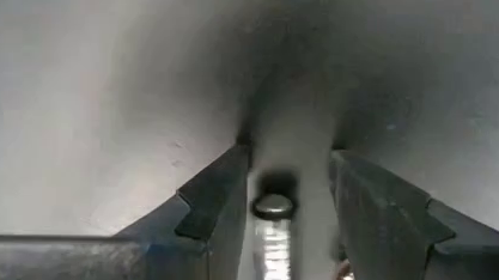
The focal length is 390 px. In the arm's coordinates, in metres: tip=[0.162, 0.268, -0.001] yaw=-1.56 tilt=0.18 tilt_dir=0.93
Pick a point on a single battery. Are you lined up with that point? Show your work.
Single battery: pixel (275, 240)
Spot straight below the gripper: (291, 167)
Gap right in the picture: about -0.003 m
Gap up in the picture: about -0.021 m
Picture right, in the arm's axes = (cos(yaw), sin(yaw)) = (cos(-1.56), sin(-1.56)) = (0.011, -1.000)
Picture up, in the arm's axes = (-sin(yaw), cos(yaw)) = (1.000, 0.011)
Move = gap right * picture right + gap up * picture up = -0.003 * (0.011, -1.000) + (-0.021) * (1.000, 0.011) = (-0.021, 0.003) m
Target = tip + move = (0.162, 0.268) + (-0.021, 0.003) = (0.141, 0.271) m
Distance to move = sqrt((-0.021)^2 + 0.003^2) = 0.021 m
Lined up (within 0.02 m)? 0.021 >= 0.02, so no
